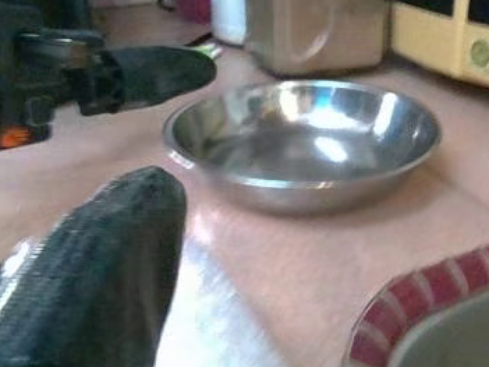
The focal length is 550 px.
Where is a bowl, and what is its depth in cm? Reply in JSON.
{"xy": [300, 136], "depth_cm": 37.2}
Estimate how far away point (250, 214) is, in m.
0.297
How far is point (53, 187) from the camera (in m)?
0.330
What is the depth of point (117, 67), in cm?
29.6
